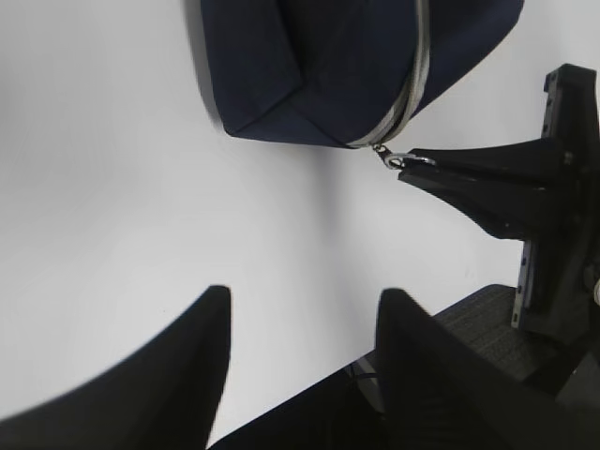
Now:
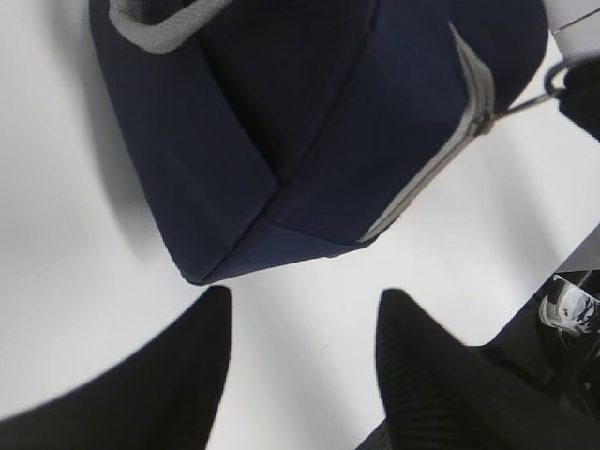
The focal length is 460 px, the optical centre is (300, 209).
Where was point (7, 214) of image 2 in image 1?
[119, 86]
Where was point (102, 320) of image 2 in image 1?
[183, 187]
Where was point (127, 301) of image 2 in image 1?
[204, 176]
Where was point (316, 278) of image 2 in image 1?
[367, 193]
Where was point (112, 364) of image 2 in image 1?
[186, 224]
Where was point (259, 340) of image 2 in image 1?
[308, 234]
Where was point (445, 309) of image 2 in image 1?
[486, 246]
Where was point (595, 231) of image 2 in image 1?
out of view
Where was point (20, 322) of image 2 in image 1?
[121, 174]
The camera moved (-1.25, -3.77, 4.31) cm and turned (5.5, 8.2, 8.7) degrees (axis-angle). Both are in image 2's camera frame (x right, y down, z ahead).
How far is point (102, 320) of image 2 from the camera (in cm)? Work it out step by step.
Same point in image 1: (183, 187)
Lens distortion: small
Without the rotation = (183, 187) rotated by (-5.5, -8.2, -8.7) degrees = (111, 255)
Shift in y = 255 − 320 = -65 px
Pixels from centre = 255 − 209 = 46 px
Depth = (focal length × move down − pixels from centre × move ahead) / shift = (460 × (-3.77) − 46 × 4.31) / (-65) = (-1734.2 − 198.26) / (-65) = -1932.46 / (-65) = 29.7 cm
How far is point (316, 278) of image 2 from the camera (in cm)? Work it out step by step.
Same point in image 1: (367, 193)
Lens distortion: small
Without the rotation = (367, 193) rotated by (-5.5, -8.2, -8.7) degrees = (301, 232)
Shift in y = 232 − 278 = -46 px
Pixels from centre = 232 − 209 = 23 px
Depth = (focal length × move down − pixels from centre × move ahead) / shift = (460 × (-3.77) − 23 × 4.31) / (-46) = (-1734.2 − 99.13) / (-46) = -1833.33 / (-46) = 39.9 cm
